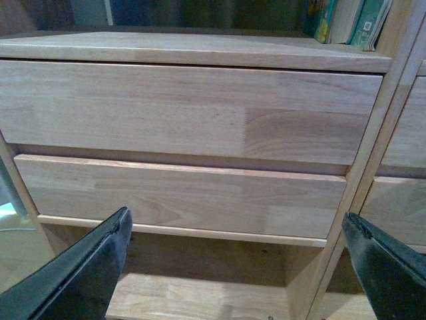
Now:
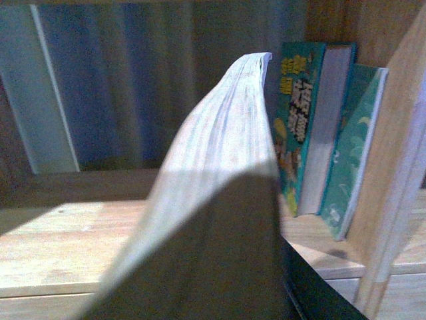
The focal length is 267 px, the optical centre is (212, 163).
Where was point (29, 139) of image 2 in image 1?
out of view
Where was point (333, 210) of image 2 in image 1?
[366, 23]
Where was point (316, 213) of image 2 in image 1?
[348, 42]
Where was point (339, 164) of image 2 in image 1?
out of view
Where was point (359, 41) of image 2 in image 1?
out of view
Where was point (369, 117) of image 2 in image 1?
out of view
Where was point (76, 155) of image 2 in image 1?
[112, 19]
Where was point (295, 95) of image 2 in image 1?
out of view
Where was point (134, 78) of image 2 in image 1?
out of view
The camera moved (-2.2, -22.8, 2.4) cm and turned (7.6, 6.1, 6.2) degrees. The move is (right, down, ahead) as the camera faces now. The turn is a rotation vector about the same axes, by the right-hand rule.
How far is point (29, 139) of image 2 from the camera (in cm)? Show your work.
In image 1: out of view, so can't triangulate
Depth by eye ≈ 62.8 cm
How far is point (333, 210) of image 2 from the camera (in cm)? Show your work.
In image 1: (366, 23)
Lens distortion: small
Without the rotation = (366, 23) rotated by (-7.6, -6.1, -6.2) degrees = (310, 58)
Shift in y = 58 − 210 = -152 px
Pixels from centre = 58 − 163 = -105 px
Depth = (focal length × move down − pixels from centre × move ahead) ÷ shift = (267 × (-22.8) − (-105) × 2.4) ÷ (-152) = (-6087.6 − (-252)) ÷ (-152) = -5835.6 ÷ (-152) = 38.4 cm
